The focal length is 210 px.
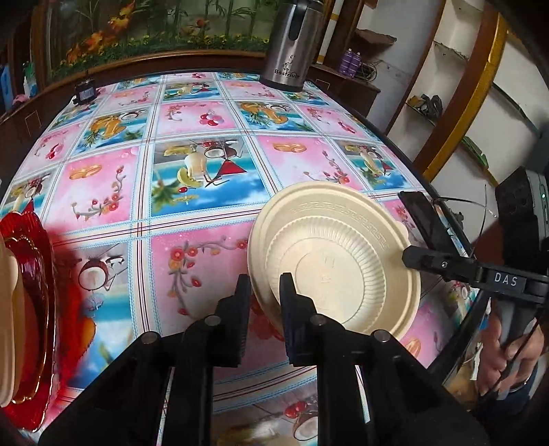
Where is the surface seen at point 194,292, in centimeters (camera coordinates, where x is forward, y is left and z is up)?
(15.1, 5.3, -5.2)

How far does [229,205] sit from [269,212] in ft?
0.237

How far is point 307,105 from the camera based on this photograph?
44.4cm

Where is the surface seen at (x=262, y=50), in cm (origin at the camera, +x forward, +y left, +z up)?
(102.1, 1.1, 112.0)

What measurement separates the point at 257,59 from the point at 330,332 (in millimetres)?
1417

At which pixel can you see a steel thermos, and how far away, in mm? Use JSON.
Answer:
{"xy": [288, 45], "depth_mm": 388}

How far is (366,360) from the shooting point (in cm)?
6.3

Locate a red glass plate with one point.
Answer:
(38,274)

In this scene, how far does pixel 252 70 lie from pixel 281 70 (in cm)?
19.6

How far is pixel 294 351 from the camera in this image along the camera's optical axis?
6.7 centimetres

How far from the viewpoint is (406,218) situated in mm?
264

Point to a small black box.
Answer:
[85,91]

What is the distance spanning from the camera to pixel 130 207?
183mm

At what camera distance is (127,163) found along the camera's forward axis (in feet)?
0.717

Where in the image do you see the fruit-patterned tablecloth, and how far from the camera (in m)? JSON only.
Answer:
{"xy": [192, 178], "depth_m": 0.223}

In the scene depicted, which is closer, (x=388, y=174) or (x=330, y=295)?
(x=330, y=295)

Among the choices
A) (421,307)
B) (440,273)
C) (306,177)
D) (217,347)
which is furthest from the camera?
(306,177)

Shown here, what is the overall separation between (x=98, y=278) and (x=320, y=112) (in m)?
0.511

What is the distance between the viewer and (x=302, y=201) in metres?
0.171

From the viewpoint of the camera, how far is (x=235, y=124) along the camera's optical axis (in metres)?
0.311

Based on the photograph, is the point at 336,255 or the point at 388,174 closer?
the point at 336,255
